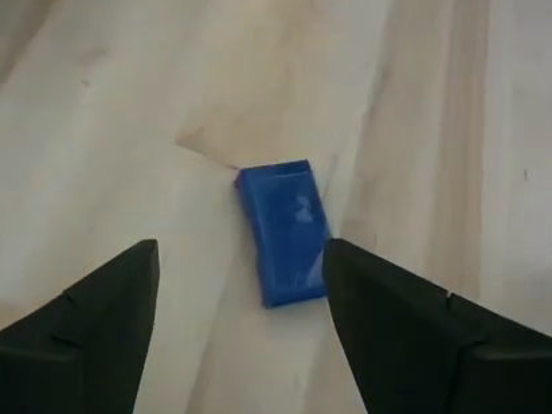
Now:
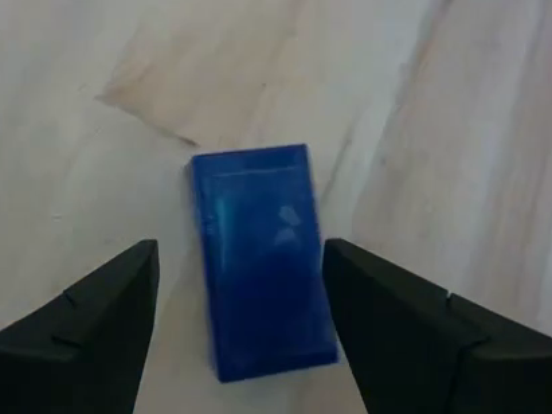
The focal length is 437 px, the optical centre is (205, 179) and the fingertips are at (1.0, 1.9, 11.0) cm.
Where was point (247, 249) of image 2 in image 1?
[280, 225]
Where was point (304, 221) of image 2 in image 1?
[314, 206]
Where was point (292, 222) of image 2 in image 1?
[306, 206]
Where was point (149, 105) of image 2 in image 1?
[207, 145]
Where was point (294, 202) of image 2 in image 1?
[307, 194]
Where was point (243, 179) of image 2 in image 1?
[272, 182]
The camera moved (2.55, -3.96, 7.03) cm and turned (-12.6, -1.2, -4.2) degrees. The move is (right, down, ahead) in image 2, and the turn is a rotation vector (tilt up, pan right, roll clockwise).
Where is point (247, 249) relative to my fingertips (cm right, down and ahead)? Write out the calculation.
Same point in image 1: (280, 225)
Lens distortion: small
Without the rotation = (280, 225) rotated by (12.6, 1.2, 4.2) degrees = (289, 134)
Disparity in y = 134 - 249 = -115 px
Pixels from centre = 134 - 179 = -45 px
Depth = (focal length × move down - pixels from centre × move ahead) / disparity = (437 × (-3.96) - (-45) × 7.03) / (-115) = (-1730.52 - (-316.35)) / (-115) = -1414.17 / (-115) = 12.3 cm
Right of the camera = (x - centre x) × depth / focal length = (247 - 205) × 12.3 / 437 = 1.2 cm
Down from the camera = (y - centre y) × depth / focal length = (249 - 179) × 12.3 / 437 = 2.0 cm
Offset = (right, down, depth) - fingertips = (1.2, 2.0, 12.3) - (1.0, 1.9, 11.0) = (0.2, 0.1, 1.3) cm
If I closed now, would that point be between the fingertips? maybe
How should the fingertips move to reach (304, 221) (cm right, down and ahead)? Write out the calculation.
Same point in image 1: (314, 206)
Lens distortion: small
Without the rotation = (314, 206) rotated by (12.6, 1.2, 4.2) degrees = (326, 118)
Disparity in y = 118 - 221 = -103 px
Pixels from centre = 118 - 179 = -61 px
Depth = (focal length × move down - pixels from centre × move ahead) / disparity = (437 × (-3.96) - (-61) × 7.03) / (-103) = (-1730.52 - (-428.83)) / (-103) = -1301.69 / (-103) = 12.6 cm
Right of the camera = (x - centre x) × depth / focal length = (304 - 205) × 12.6 / 437 = 2.9 cm
Down from the camera = (y - centre y) × depth / focal length = (221 - 179) × 12.6 / 437 = 1.2 cm
Offset = (right, down, depth) - fingertips = (2.9, 1.2, 12.6) - (1.0, 1.9, 11.0) = (1.9, -0.7, 1.6) cm
If I closed now, would that point be between the fingertips? no
